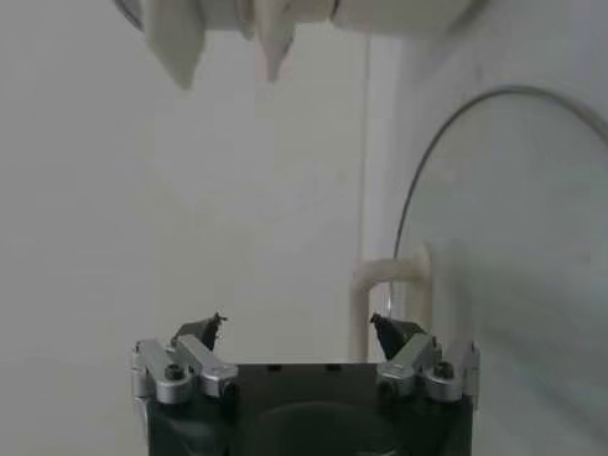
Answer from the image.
The depth of the spot at (117, 321) is 55.6 centimetres.
The z-distance from the camera to the spot at (3, 29) is 53.3 centimetres.
The nearer to the camera, of the spot at (249, 357) and the spot at (594, 187), is the spot at (594, 187).
